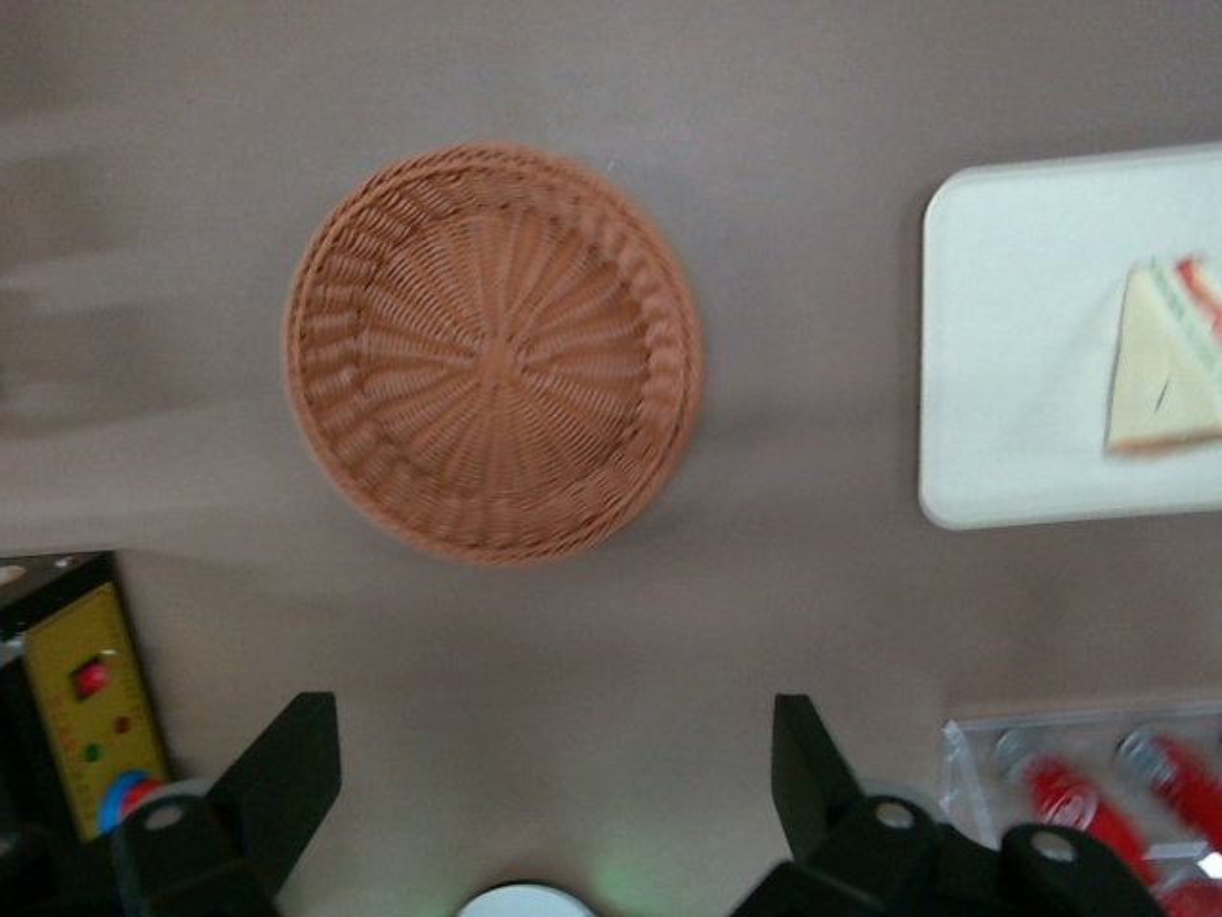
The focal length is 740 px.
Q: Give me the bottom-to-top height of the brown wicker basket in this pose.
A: approximately 2.4 inches
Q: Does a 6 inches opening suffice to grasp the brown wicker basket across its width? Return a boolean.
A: false
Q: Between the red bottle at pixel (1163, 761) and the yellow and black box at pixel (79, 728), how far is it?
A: approximately 34.1 inches
